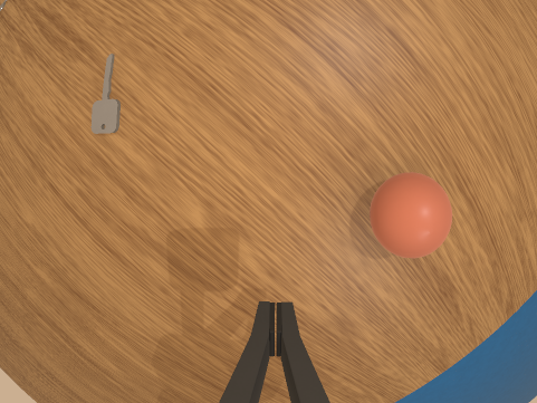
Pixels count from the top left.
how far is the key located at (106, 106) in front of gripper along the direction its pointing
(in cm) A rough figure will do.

Approx. 6 cm.

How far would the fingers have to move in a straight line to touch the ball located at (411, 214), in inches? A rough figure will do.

I estimate 3 in.

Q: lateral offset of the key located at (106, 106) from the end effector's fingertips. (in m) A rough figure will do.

It comes to 0.11 m to the left.

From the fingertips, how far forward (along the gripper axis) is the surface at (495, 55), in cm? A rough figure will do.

6 cm or so.

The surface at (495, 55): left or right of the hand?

Confirmed: right.

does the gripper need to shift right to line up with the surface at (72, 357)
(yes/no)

no

